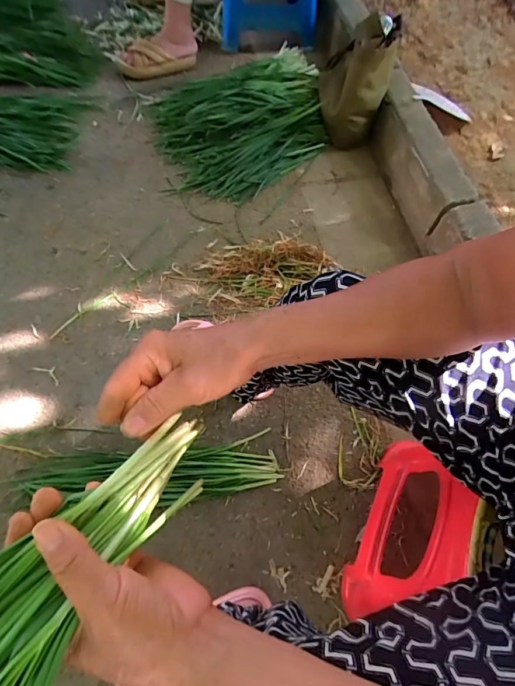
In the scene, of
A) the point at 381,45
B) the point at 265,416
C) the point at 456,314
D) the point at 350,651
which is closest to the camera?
the point at 350,651

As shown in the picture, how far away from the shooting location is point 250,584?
2.052 feet

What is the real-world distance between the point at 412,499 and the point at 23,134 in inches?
52.87

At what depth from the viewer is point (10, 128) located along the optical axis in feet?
3.572

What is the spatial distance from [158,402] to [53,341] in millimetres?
654

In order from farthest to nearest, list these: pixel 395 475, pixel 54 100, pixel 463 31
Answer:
1. pixel 463 31
2. pixel 54 100
3. pixel 395 475

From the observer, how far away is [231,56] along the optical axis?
4.492 feet

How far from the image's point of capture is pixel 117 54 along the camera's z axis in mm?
1292

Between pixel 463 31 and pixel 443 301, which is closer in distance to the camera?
pixel 443 301

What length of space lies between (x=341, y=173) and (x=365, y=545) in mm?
921

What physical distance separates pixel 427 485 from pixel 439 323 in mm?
503

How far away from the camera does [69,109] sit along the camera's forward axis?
45.44 inches

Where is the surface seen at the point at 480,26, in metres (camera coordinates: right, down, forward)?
(0.928, -1.320, 1.597)

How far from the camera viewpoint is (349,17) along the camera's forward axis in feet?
4.649

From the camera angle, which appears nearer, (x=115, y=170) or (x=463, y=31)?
(x=115, y=170)

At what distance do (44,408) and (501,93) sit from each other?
1.687m

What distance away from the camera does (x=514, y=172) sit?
1.101 meters

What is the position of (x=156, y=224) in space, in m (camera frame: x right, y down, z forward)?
(-0.247, -0.290, 0.941)

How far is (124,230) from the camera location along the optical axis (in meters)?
0.943

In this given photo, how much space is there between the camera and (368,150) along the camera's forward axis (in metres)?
1.058

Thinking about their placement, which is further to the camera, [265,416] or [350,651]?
[265,416]

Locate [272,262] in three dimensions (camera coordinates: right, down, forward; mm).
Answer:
(34, -184, 878)

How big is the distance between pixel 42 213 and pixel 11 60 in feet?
2.110
